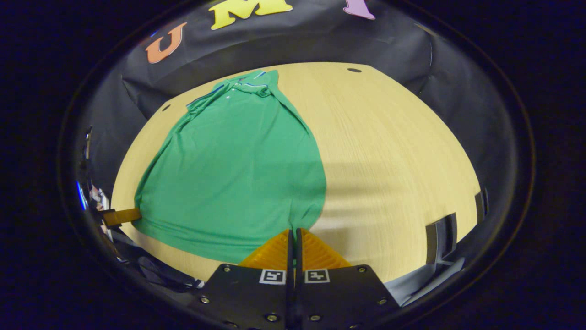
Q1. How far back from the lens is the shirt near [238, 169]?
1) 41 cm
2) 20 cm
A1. 2)

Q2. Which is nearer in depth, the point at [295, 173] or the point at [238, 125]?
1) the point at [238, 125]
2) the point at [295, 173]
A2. 2)

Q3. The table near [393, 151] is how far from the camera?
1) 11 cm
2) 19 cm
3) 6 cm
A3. 2)

